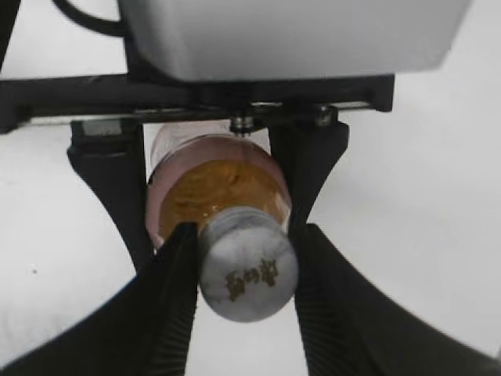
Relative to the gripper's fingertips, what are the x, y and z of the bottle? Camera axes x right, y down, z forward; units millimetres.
(-12, -23, 16)
